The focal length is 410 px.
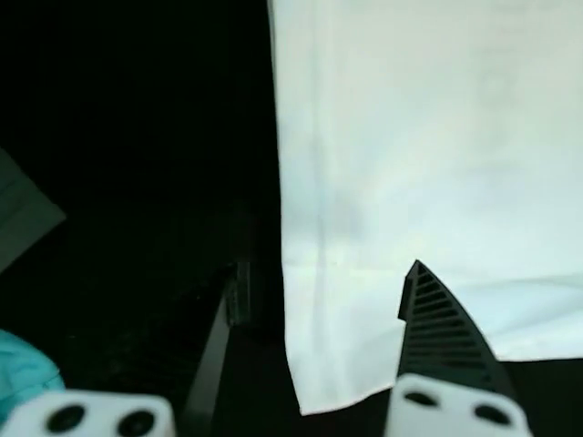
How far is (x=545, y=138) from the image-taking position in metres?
0.169

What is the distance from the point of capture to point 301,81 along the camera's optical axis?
14.9cm

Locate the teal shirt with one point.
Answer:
[19, 373]

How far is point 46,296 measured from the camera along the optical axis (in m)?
0.166

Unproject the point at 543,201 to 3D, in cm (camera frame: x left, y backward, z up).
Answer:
(-11.0, -17.9, 0.7)

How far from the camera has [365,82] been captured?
154 mm

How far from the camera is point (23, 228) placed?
0.153 metres

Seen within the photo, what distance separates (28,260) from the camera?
0.532 ft

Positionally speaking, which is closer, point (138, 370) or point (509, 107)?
point (138, 370)

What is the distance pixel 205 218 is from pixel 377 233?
0.240ft

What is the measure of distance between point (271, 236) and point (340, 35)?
79 millimetres

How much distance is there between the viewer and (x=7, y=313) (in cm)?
16.6

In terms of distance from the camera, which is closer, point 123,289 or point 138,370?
point 138,370

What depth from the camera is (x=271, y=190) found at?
16.1cm

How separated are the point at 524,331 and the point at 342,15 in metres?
0.162

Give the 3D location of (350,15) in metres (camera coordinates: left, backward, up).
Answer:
(-0.021, -0.143, 0.070)

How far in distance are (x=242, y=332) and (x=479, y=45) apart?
0.150m
